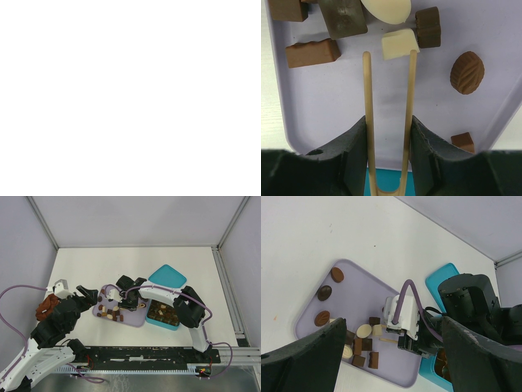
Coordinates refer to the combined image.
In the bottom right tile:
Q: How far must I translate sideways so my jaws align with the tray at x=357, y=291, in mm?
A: left: 89 mm
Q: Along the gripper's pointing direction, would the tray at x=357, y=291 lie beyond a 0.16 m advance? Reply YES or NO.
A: YES
